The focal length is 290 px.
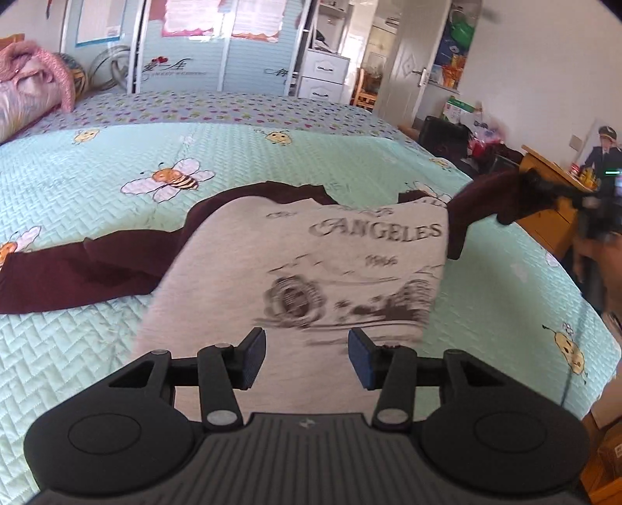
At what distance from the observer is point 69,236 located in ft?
0.969

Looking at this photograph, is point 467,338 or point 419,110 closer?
point 467,338

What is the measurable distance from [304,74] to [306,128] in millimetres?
1490

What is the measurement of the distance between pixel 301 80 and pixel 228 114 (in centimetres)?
147.7

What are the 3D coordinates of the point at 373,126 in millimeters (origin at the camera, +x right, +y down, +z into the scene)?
(294, -590, 1139)

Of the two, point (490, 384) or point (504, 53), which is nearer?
point (490, 384)

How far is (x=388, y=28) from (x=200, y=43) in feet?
8.016

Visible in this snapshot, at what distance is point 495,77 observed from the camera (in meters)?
1.502

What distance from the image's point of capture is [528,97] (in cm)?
127.1

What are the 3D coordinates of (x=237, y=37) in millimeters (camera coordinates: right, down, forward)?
(-508, -1685, 1637)

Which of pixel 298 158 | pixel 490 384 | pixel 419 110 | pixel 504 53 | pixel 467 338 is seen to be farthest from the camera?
pixel 419 110

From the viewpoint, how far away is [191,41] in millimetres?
1540

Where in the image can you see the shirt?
(302, 272)

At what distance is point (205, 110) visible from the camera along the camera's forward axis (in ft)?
2.884

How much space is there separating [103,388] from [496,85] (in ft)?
8.190

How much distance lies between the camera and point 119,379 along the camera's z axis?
0.228 feet

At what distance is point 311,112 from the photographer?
3.646 feet

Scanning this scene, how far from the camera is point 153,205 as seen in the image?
15.12 inches
